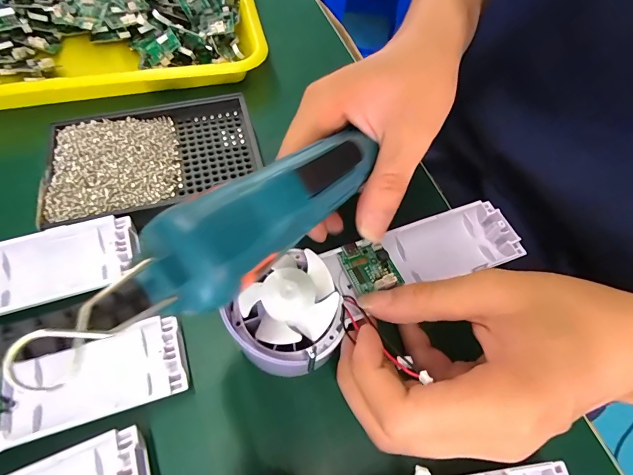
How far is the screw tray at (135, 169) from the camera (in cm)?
24.8
